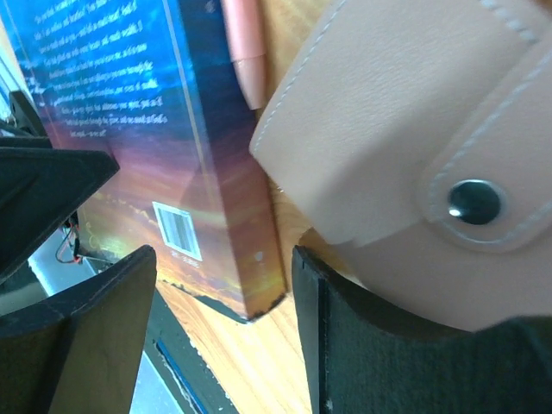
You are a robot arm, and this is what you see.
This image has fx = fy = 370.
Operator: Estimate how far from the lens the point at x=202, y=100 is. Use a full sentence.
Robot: From the viewpoint of this photo, the point at x=202, y=100 is 4.7 inches away.
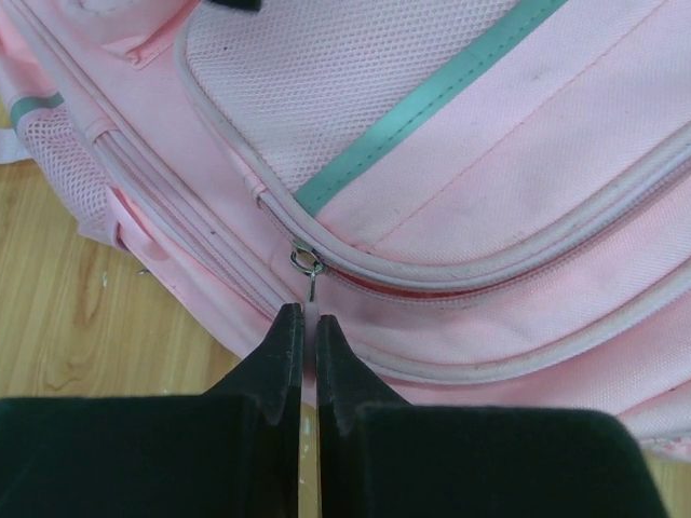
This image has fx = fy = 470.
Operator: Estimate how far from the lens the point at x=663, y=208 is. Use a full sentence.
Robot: From the viewpoint of this photo, the point at x=663, y=208 is 5.7 inches away.
